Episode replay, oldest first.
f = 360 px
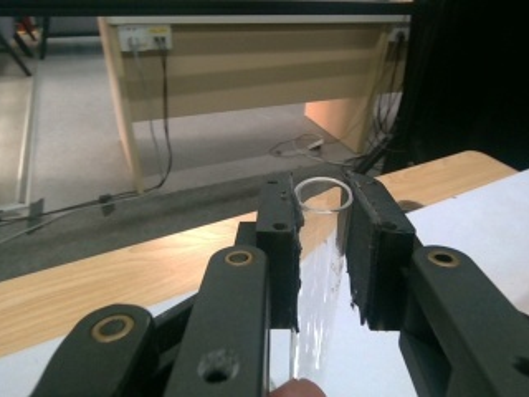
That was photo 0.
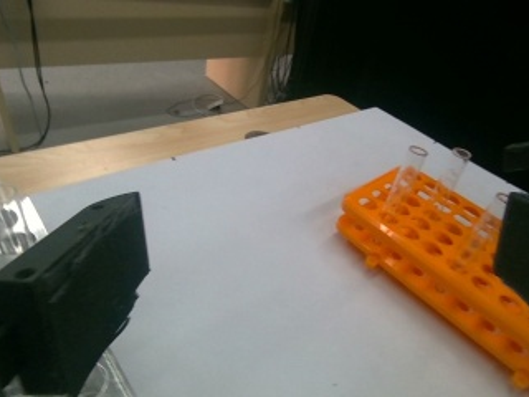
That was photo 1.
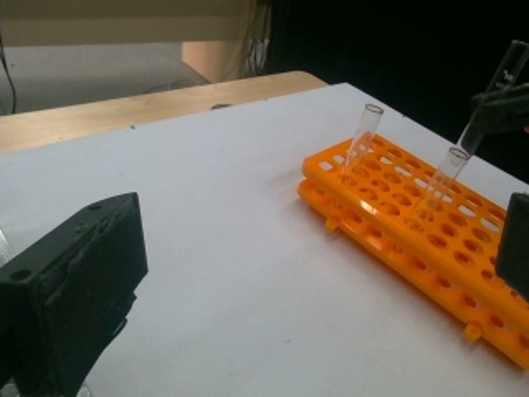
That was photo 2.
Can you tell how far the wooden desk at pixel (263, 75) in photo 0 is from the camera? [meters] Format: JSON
{"estimate_m": 1.55}
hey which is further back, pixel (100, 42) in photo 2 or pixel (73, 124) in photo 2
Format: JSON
{"estimate": "pixel (100, 42) in photo 2"}
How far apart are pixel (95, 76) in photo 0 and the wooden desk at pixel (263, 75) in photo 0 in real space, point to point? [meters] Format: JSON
{"estimate_m": 1.94}
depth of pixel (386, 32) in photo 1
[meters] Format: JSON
{"estimate_m": 1.25}
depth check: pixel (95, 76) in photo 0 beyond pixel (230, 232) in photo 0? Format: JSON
{"estimate": true}
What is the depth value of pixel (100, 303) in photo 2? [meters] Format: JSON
{"estimate_m": 0.07}
